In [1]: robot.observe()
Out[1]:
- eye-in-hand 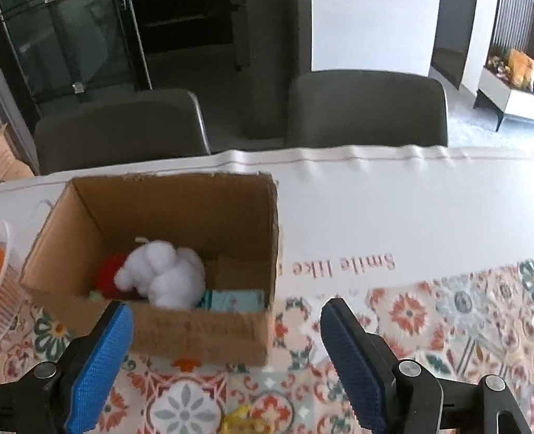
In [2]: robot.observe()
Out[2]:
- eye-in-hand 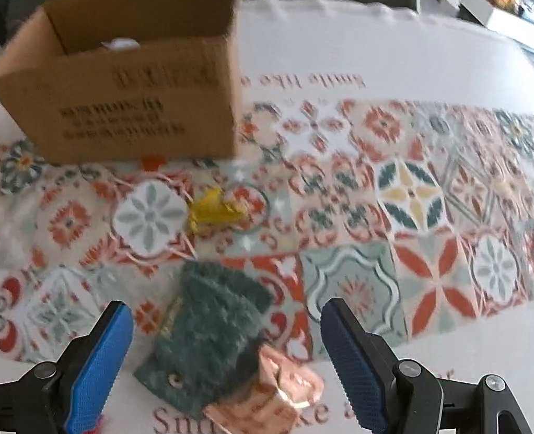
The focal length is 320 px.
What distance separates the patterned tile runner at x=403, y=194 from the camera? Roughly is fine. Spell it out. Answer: thirteen inches
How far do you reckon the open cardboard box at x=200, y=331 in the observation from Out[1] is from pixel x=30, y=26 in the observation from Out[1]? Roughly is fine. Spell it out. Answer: sixty-four inches
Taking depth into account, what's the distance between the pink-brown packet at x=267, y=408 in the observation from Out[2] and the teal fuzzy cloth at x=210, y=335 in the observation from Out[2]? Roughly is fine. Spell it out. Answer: three inches
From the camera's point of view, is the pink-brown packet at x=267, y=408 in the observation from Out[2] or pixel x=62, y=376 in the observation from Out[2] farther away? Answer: the pink-brown packet at x=267, y=408 in the observation from Out[2]
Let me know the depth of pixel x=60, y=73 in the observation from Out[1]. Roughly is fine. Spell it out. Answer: forty-eight inches
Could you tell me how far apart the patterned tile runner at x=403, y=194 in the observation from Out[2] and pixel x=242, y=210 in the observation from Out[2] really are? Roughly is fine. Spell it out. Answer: seven inches
